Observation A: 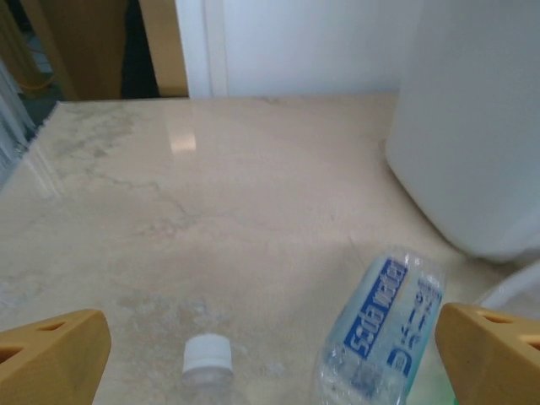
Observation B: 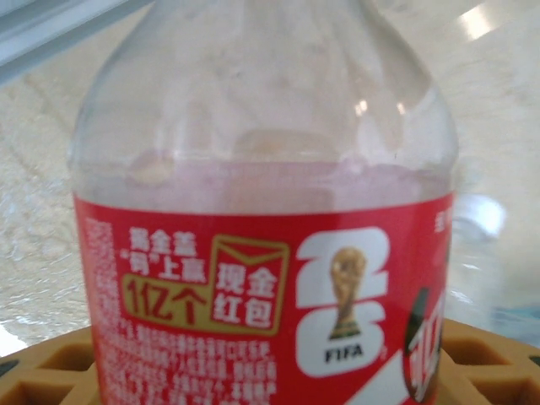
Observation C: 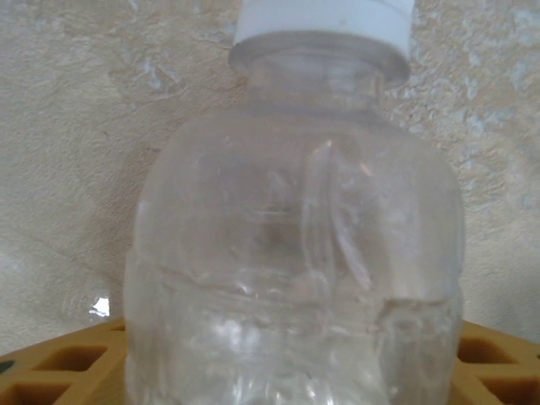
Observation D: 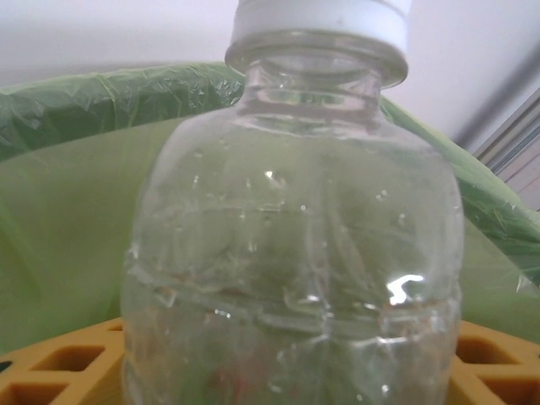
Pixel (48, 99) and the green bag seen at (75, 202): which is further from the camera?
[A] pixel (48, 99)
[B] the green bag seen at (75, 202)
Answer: B
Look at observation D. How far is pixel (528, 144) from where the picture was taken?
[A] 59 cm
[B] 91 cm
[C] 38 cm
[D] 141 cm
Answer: A
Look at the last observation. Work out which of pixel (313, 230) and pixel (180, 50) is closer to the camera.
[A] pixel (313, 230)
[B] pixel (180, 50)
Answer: A
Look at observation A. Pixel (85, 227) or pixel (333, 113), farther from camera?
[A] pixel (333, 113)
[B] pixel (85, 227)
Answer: A
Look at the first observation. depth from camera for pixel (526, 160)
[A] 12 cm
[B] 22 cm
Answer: B
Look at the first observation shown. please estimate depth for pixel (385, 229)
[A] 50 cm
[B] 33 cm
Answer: B
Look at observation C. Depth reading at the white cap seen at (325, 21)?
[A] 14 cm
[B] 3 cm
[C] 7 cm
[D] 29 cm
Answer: C
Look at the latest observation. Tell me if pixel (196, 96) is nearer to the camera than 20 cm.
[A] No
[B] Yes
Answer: B
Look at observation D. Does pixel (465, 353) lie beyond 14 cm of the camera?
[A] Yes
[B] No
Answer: B
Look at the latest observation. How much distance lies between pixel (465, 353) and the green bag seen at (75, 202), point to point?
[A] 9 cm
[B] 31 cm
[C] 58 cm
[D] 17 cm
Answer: D
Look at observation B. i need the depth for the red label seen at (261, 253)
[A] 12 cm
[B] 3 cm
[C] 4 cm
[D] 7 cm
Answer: C
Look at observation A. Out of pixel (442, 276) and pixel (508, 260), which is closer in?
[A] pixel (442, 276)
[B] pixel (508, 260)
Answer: A
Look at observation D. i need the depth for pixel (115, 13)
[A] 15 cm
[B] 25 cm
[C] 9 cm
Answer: B
